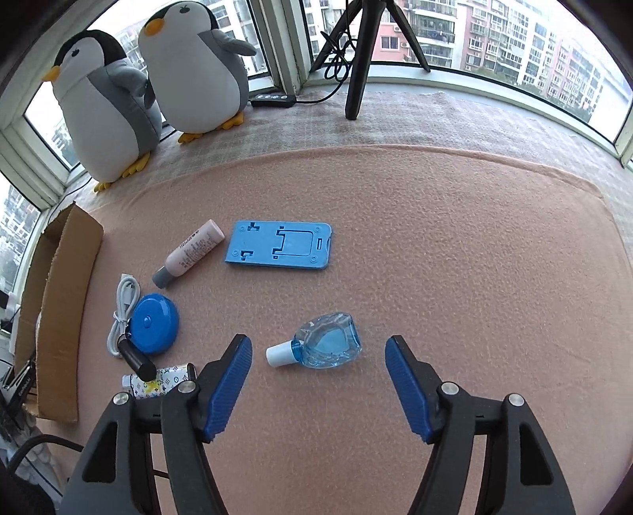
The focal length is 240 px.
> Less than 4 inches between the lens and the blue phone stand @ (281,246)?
No
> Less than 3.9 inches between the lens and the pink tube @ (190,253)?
No
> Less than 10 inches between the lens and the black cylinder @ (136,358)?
Yes
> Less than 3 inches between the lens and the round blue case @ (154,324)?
No
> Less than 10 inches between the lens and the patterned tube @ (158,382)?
Yes
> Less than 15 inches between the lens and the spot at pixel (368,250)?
Yes
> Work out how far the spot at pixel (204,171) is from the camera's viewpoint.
It's about 9.1 inches away.
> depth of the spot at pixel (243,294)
The depth is 6.6 inches.
